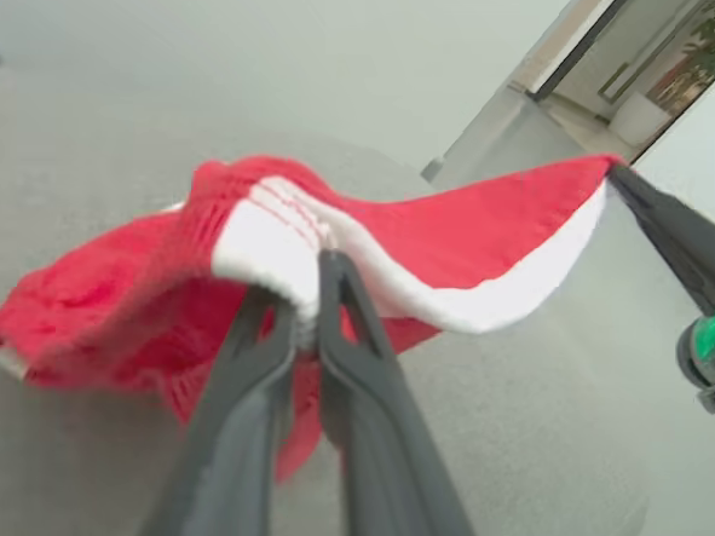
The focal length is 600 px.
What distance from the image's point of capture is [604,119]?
183.24 inches

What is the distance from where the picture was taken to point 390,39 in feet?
3.314

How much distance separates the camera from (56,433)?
9.47 inches

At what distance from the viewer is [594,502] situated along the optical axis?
1.635 feet

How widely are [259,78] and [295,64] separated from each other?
0.211 feet

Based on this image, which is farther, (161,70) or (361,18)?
(361,18)

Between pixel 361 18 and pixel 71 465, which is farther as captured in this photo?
pixel 361 18

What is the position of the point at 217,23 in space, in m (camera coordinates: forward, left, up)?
(0.802, 0.196, 0.346)

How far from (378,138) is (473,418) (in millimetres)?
837

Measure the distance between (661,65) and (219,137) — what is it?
15.060 ft

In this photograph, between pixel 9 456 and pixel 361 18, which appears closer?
pixel 9 456

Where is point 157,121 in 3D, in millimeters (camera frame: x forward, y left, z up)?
(472, 165, 122)

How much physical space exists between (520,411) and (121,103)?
16.11 inches

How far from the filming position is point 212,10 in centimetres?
78.3

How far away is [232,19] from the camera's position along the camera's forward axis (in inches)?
31.99

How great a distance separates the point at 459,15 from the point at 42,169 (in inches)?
35.42

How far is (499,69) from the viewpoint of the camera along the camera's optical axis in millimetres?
1232

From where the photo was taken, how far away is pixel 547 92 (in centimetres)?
462.8

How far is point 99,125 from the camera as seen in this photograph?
16.39 inches

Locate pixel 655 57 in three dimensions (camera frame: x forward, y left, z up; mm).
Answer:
(4330, -2094, 1494)

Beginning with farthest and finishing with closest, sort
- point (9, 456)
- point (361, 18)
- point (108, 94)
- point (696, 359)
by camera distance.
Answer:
point (361, 18)
point (108, 94)
point (696, 359)
point (9, 456)

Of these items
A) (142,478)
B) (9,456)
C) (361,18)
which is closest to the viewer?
(9,456)

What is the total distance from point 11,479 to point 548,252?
0.224 meters
